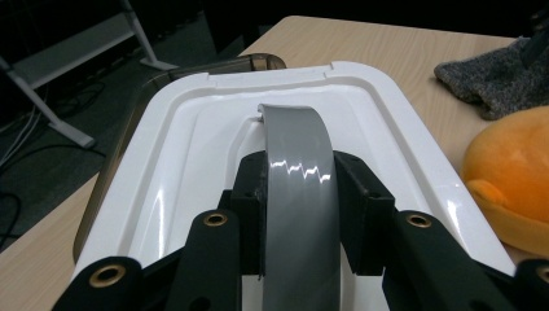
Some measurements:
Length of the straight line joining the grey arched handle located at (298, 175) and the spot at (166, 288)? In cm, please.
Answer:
around 4.6 centimeters
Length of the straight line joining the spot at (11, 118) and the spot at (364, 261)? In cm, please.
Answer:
around 243.0 centimeters
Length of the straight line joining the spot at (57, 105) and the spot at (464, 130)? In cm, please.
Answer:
around 231.1 centimeters
